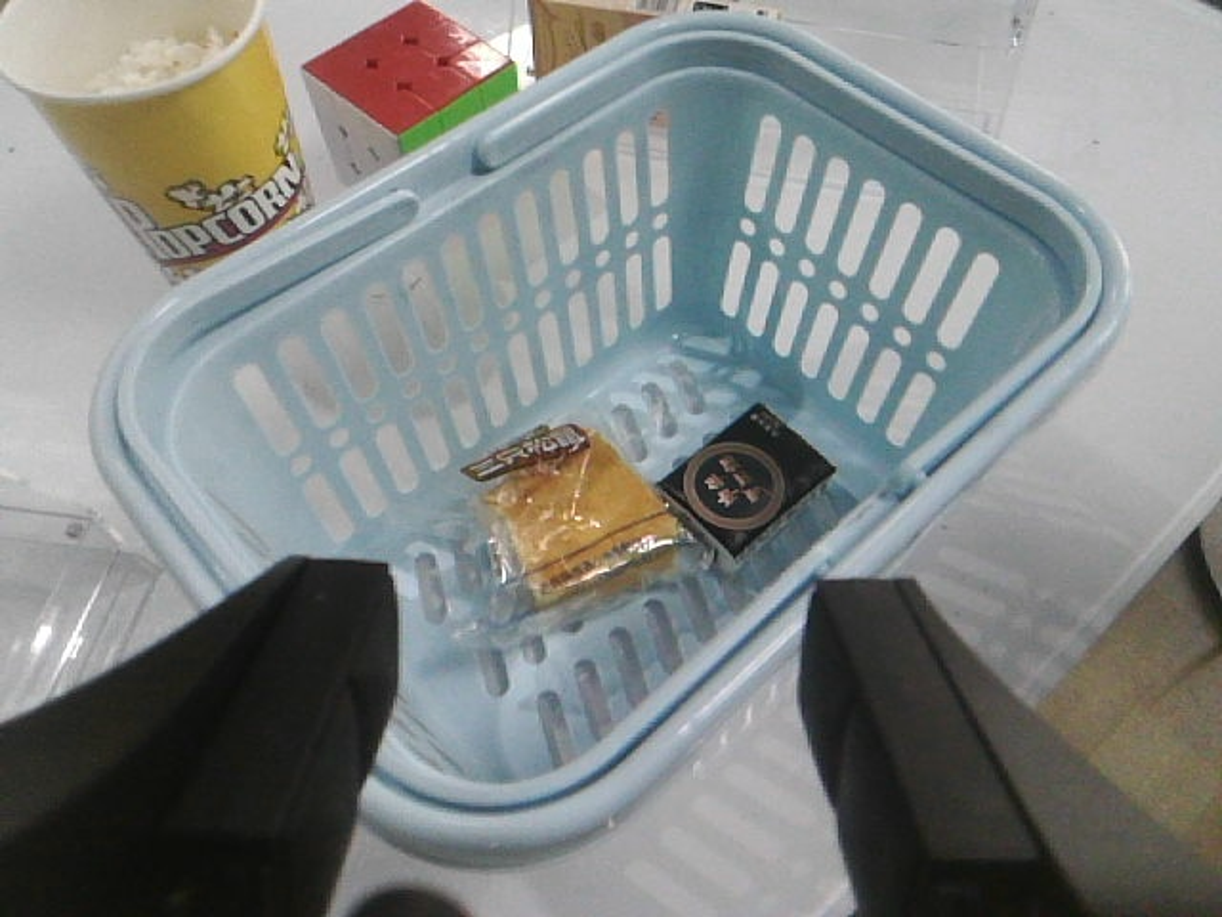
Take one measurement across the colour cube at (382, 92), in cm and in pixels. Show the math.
Actual span ≈ 10.6 cm
Edge pixels: (322, 127), (480, 38)
Span in the image = √((480 - 322)² + (127 - 38)²) = 181 px
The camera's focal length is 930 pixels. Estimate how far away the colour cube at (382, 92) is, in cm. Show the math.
Depth = focal length · actual span / span in the image = 930 · 10.6 / 181 = 54.5 cm
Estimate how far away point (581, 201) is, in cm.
42.8
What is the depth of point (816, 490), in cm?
45.6
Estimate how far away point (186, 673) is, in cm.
8.4
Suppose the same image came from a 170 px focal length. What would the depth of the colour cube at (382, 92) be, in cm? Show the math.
Depth = focal length · actual span / span in the image = 170 · 10.6 / 181 = 10.0 cm
